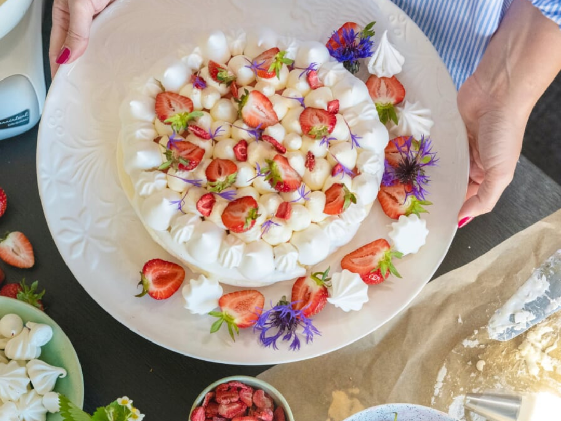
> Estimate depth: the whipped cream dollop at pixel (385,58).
742 mm
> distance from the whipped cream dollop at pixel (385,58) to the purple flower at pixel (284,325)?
244 mm
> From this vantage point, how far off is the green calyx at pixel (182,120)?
710 mm
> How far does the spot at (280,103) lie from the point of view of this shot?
722 mm
